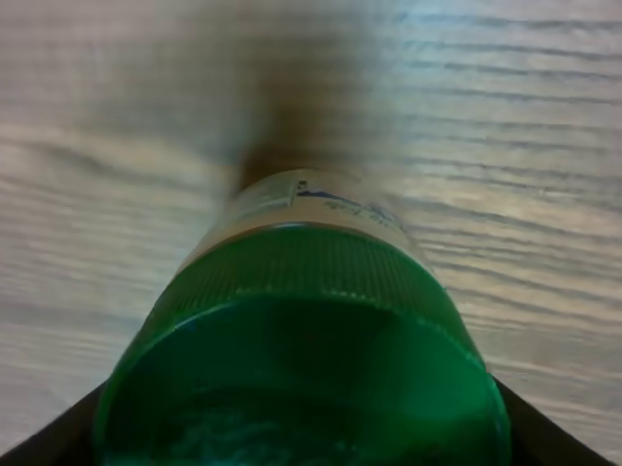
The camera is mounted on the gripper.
[request] What's the z-distance of pixel (600, 234) from the camera (centimetres)? Number only.
[reply] 15.3
[request] What's the z-distance of the green cap at pixel (299, 350) from the camera (centimetres)? Number only.
[reply] 5.7
[request] What's the z-distance of pixel (376, 282) from the camera (centimetres)? Number only.
[reply] 6.1
